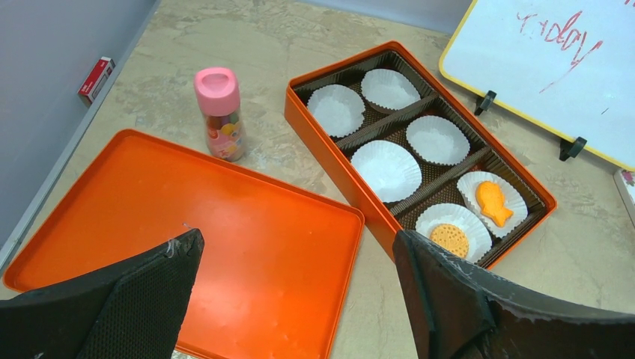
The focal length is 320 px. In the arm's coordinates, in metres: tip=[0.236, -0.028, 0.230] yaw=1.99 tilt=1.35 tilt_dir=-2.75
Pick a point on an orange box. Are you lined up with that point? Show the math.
Orange box: pixel (391, 217)
Spot straight below the gripper: (286, 307)
Error right in the image ~ 0.104 m
Error up in the image ~ 0.085 m
Image right, in the arm's axes = (cos(yaw), sin(yaw)) = (cos(1.99), sin(1.99)) = (-0.407, 0.913)
Image up, in the arm's axes = (-sin(yaw), cos(yaw)) = (-0.913, -0.407)
Move = error right * image right + error up * image up = 0.104 * (-0.407, 0.913) + 0.085 * (-0.913, -0.407) = (-0.120, 0.060) m
Target = tip + move = (0.236, -0.028) + (-0.120, 0.060) = (0.116, 0.032) m
Distance to move = sqrt((-0.120)**2 + 0.060**2) = 0.134 m
Lined up (within 0.02 m)? 0.134 >= 0.02, so no
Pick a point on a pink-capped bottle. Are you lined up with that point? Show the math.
Pink-capped bottle: pixel (217, 91)
Spot straight below the gripper: (286, 307)
Error right in the image ~ -0.080 m
Error up in the image ~ 0.172 m
Image right, in the arm's axes = (cos(yaw), sin(yaw)) = (cos(1.99), sin(1.99)) = (-0.407, 0.913)
Image up, in the arm's axes = (-sin(yaw), cos(yaw)) = (-0.913, -0.407)
Move = error right * image right + error up * image up = -0.080 * (-0.407, 0.913) + 0.172 * (-0.913, -0.407) = (-0.124, -0.143) m
Target = tip + move = (0.236, -0.028) + (-0.124, -0.143) = (0.112, -0.171) m
Distance to move = sqrt((-0.124)**2 + (-0.143)**2) = 0.189 m
Lined up (within 0.02 m)? 0.189 >= 0.02, so no
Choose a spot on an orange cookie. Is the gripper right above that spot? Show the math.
Orange cookie: pixel (490, 197)
Spot straight below the gripper: (286, 307)
Error right in the image ~ 0.259 m
Error up in the image ~ 0.140 m
Image right, in the arm's axes = (cos(yaw), sin(yaw)) = (cos(1.99), sin(1.99)) = (-0.407, 0.913)
Image up, in the arm's axes = (-sin(yaw), cos(yaw)) = (-0.913, -0.407)
Move = error right * image right + error up * image up = 0.259 * (-0.407, 0.913) + 0.140 * (-0.913, -0.407) = (-0.233, 0.179) m
Target = tip + move = (0.236, -0.028) + (-0.233, 0.179) = (0.003, 0.151) m
Distance to move = sqrt((-0.233)**2 + 0.179**2) = 0.294 m
Lined up (within 0.02 m)? 0.294 >= 0.02, so no
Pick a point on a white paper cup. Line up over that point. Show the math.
White paper cup: pixel (435, 137)
Spot straight below the gripper: (286, 307)
Error right in the image ~ 0.198 m
Error up in the image ~ 0.230 m
Image right, in the arm's axes = (cos(yaw), sin(yaw)) = (cos(1.99), sin(1.99)) = (-0.407, 0.913)
Image up, in the arm's axes = (-sin(yaw), cos(yaw)) = (-0.913, -0.407)
Move = error right * image right + error up * image up = 0.198 * (-0.407, 0.913) + 0.230 * (-0.913, -0.407) = (-0.291, 0.087) m
Target = tip + move = (0.236, -0.028) + (-0.291, 0.087) = (-0.055, 0.059) m
Distance to move = sqrt((-0.291)**2 + 0.087**2) = 0.304 m
Lined up to begin with (within 0.02 m)? 0.304 >= 0.02, so no
